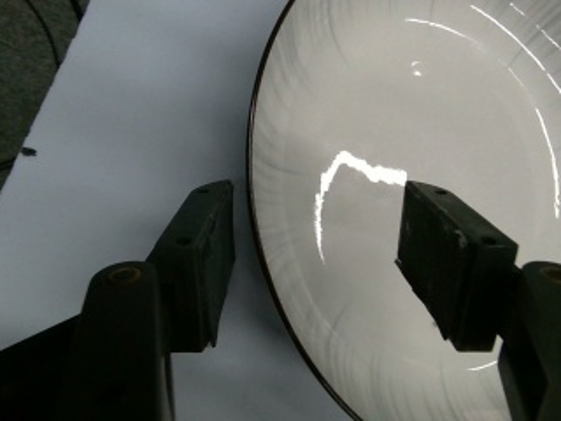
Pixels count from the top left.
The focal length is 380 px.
Q: Identify the one closer to the camera: the spot at [241, 386] or the spot at [365, 153].
A: the spot at [241, 386]
Q: Tell me which of the spot at [234, 378] and the spot at [558, 258] sits nearer to the lens.
A: the spot at [234, 378]
Q: How far from the camera would you say the spot at [74, 260] is (centimeters)?
A: about 10.2 cm
